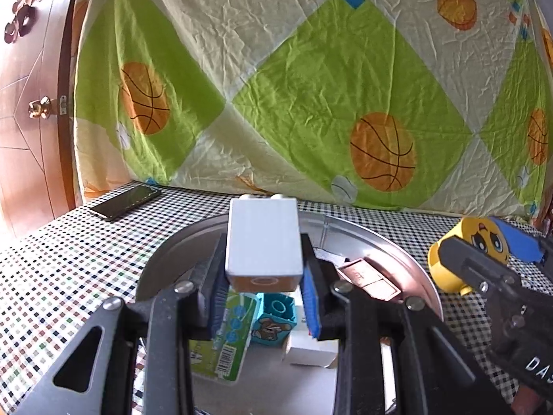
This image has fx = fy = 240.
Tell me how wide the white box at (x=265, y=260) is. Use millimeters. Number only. 31
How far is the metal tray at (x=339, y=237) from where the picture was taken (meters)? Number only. 0.301
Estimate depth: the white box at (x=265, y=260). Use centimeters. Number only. 9.5
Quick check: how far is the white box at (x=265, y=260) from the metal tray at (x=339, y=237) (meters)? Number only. 0.233
